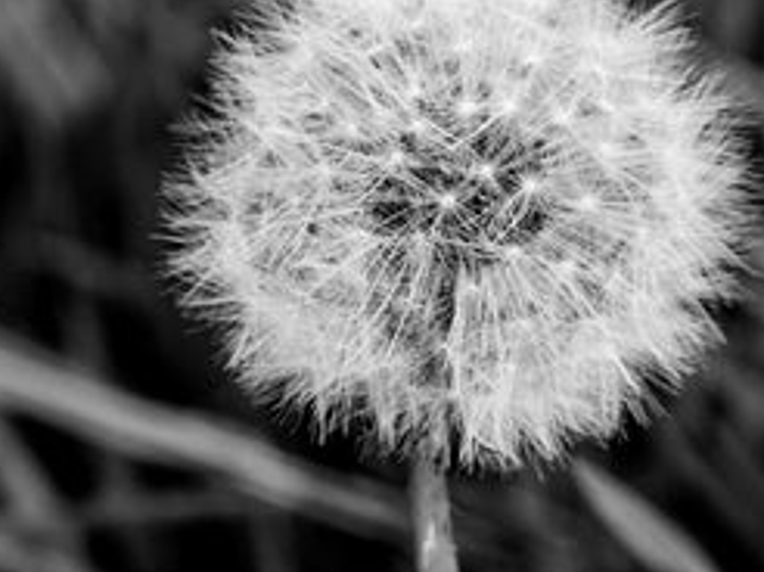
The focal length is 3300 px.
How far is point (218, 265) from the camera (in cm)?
25.2
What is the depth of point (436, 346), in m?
0.236
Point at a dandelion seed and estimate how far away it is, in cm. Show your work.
Location: (464, 191)
Endpoints: (215, 110), (731, 284)
Size in the image = √((731 - 215)² + (284 - 110)²) = 545 px
Physical size ≈ 4.1 cm
Depth = focal length · physical size / size in the image = 3300 · 4.1 / 545 = 24.8 cm
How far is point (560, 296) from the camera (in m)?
0.245
